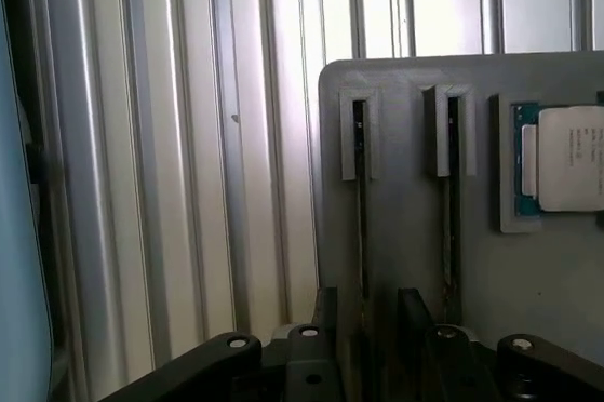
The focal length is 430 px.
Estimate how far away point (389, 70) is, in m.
0.182
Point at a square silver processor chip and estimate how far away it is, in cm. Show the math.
Pixel: (585, 142)
Opposite edges: (584, 106), (584, 211)
Size in pixels = 211 - 106 = 105 px
Physical size ≈ 4.2 cm
Depth = focal length * physical size / size in pixels = 430 * 4.2 / 105 = 17.2 cm
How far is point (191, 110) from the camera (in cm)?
19.7
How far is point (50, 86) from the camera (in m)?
0.196
